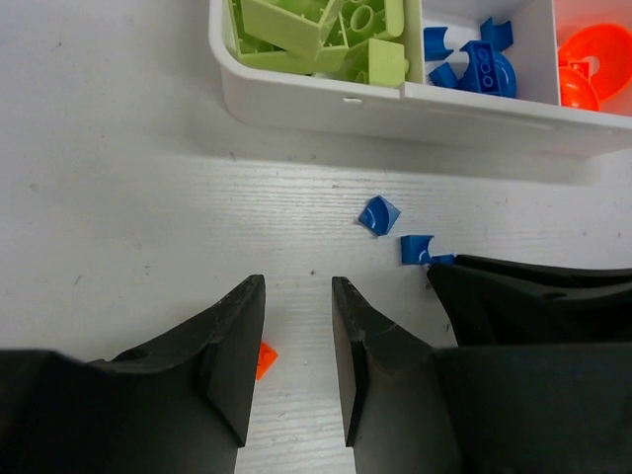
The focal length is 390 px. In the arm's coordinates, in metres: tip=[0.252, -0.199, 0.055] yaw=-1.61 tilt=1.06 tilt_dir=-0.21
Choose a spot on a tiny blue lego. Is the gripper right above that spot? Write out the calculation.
Tiny blue lego: at (380, 214)
Going straight down, the gripper lands at: (278, 287)
Error right in the image ≈ 0.056 m
Error up in the image ≈ 0.039 m
Image right, in the arm's axes = (cos(yaw), sin(yaw)) = (cos(-1.61), sin(-1.61)) = (-0.039, -0.999)
Image up, in the arm's axes = (-sin(yaw), cos(yaw)) = (0.999, -0.039)
Move = error right × image right + error up × image up = 0.056 × (-0.039, -0.999) + 0.039 × (0.999, -0.039) = (0.037, -0.057) m
Target = tip + move = (0.252, -0.199) + (0.037, -0.057) = (0.289, -0.256) m
Distance to move = √(0.037² + (-0.057)²) = 0.068 m
Lined up (within 0.02 m)? 0.068 ≥ 0.02, so no
